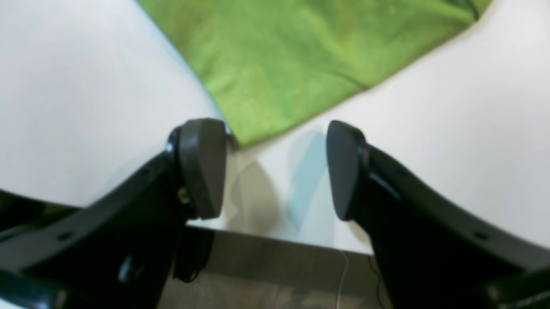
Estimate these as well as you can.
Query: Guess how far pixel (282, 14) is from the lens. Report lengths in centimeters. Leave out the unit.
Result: 10.9
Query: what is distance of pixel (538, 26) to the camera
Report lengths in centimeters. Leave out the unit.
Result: 11.5
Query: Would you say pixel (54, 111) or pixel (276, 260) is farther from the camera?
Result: pixel (276, 260)
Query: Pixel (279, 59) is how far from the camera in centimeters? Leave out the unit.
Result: 11.2
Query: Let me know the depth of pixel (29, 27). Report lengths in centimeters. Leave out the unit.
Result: 10.9
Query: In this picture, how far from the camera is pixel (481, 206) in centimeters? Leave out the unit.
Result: 11.9
